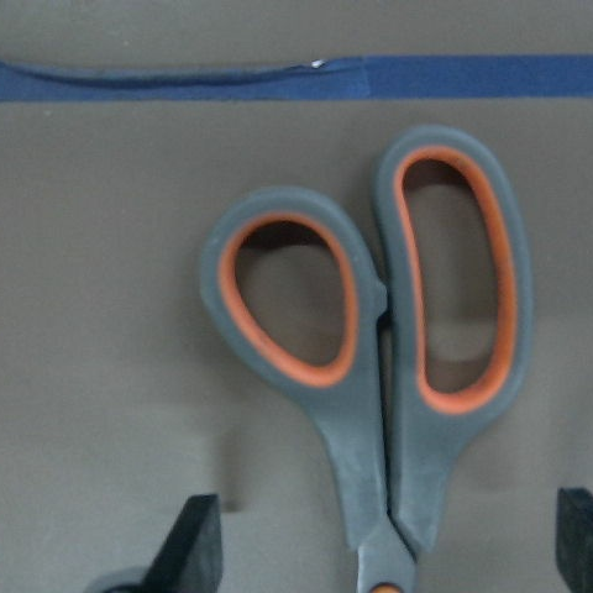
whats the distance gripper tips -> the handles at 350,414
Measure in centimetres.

About 3.4 cm straight-line.

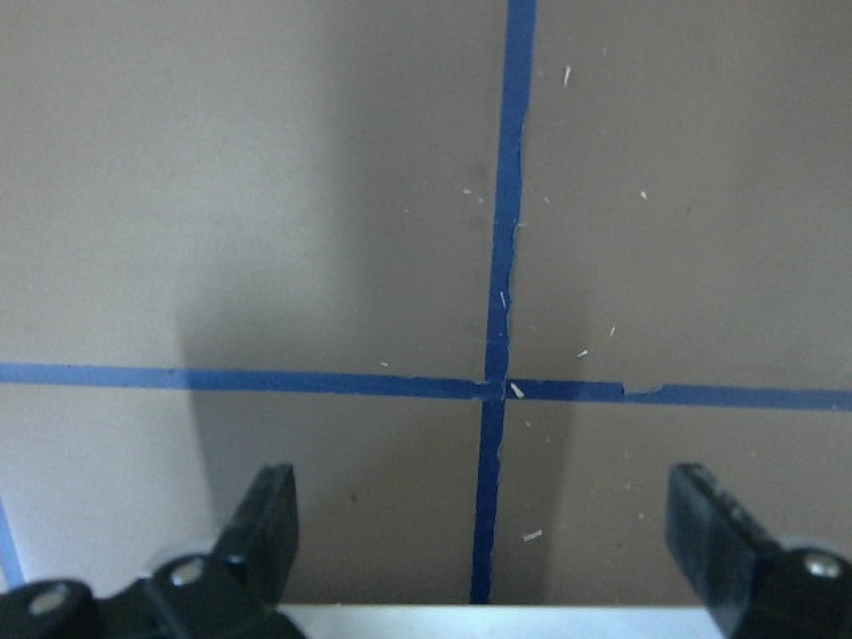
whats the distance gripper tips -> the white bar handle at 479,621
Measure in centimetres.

About 11.8 cm straight-line.

